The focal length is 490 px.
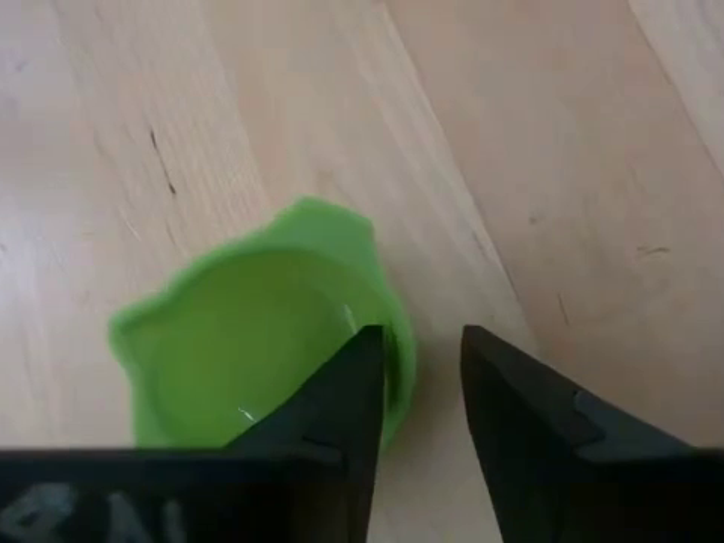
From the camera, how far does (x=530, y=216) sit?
0.350ft

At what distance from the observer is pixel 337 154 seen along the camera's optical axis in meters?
0.123

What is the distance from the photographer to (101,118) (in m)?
0.149

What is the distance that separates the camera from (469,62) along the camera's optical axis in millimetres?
114

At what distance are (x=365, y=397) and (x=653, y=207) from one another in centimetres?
7.3

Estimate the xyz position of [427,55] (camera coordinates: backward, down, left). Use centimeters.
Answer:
(-11.7, -5.2, -1.6)

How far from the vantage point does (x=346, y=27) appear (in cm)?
12.5

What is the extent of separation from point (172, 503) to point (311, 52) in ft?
0.387

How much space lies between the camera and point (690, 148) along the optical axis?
97mm

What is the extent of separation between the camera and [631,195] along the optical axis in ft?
0.330

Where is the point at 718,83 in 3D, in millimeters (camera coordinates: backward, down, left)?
(-97, -39, -73)

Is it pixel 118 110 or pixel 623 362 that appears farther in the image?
pixel 118 110

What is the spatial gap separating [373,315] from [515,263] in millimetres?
33

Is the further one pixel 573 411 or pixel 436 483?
pixel 436 483

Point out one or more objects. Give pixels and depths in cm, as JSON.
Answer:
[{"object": "green measuring cup", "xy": [255, 340], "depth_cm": 10.9}]

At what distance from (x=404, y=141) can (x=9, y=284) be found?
0.131m

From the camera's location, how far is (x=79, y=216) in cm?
14.9

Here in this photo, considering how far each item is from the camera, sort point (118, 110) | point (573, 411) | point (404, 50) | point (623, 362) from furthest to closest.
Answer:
point (118, 110) > point (404, 50) > point (623, 362) > point (573, 411)
